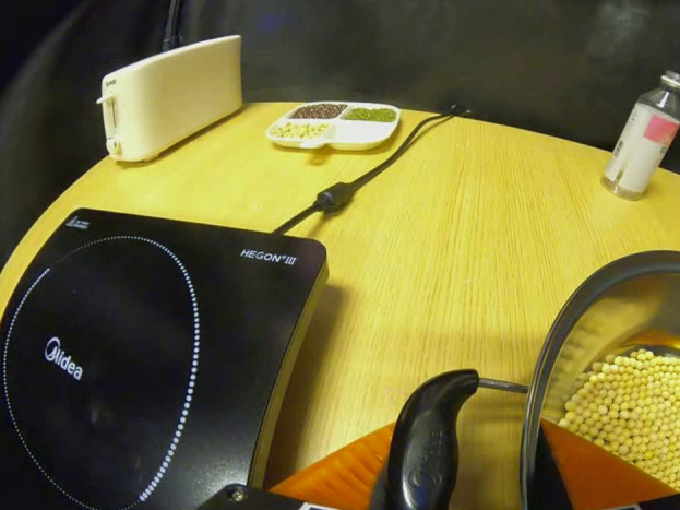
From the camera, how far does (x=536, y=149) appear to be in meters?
0.40

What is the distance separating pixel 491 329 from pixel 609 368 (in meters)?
0.08

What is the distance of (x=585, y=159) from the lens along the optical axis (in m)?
0.38

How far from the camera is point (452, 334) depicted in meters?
0.20

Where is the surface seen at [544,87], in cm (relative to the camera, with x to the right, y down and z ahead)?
(26.8, -29.2, 39.6)

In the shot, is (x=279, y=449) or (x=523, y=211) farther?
(x=523, y=211)

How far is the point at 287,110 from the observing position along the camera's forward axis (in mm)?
526

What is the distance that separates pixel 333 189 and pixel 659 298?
0.26 meters

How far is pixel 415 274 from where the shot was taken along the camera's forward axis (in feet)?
0.79

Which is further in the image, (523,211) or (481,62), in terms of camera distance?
(481,62)

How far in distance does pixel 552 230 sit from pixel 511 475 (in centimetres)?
23.7

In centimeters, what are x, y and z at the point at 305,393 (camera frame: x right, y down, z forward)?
(-2.5, 8.5, 18.3)

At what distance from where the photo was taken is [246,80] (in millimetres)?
607

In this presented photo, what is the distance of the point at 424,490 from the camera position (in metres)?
0.08

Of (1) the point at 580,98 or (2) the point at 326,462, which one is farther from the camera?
(1) the point at 580,98

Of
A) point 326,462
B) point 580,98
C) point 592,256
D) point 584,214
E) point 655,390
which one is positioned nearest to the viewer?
point 326,462

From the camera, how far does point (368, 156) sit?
1.257 ft

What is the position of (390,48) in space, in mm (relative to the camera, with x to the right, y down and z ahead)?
(42, -366, 461)

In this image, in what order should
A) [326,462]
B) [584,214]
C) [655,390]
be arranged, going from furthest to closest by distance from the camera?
1. [584,214]
2. [655,390]
3. [326,462]

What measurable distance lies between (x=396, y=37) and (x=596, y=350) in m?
0.54

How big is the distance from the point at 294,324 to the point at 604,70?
1.721ft

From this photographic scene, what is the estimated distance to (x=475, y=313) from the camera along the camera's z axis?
0.690 feet

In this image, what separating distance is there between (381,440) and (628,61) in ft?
1.85
